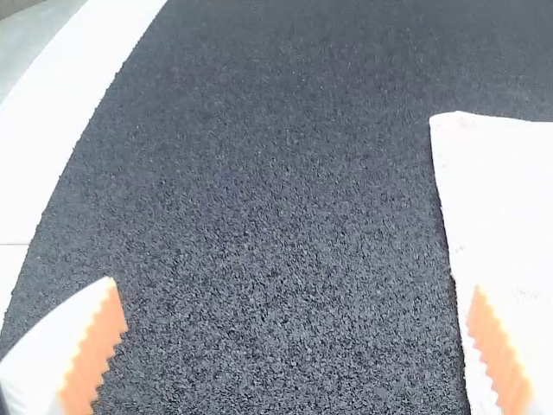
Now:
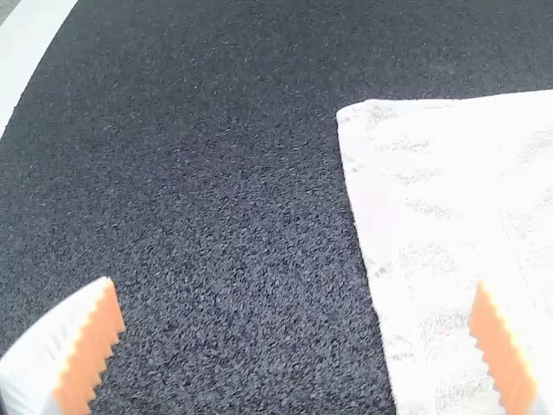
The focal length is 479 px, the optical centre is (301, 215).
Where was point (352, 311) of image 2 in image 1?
[432, 280]
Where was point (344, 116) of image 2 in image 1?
[435, 122]
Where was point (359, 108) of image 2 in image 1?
[449, 117]
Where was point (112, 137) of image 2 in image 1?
[223, 112]
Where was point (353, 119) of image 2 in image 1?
[443, 126]
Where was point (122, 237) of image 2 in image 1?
[230, 197]
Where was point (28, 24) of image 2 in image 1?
[126, 1]
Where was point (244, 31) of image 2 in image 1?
[347, 38]
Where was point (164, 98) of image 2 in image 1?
[273, 85]
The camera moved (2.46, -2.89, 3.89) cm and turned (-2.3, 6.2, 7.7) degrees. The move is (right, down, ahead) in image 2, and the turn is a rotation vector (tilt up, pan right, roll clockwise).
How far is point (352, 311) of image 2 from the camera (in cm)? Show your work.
Same point in image 1: (432, 280)
Lens distortion: too large to triangulate
Estimated depth ≈ 22.9 cm
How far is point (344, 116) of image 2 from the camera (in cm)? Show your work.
Same point in image 1: (435, 122)
Lens distortion: too large to triangulate
Estimated depth ≈ 30.5 cm
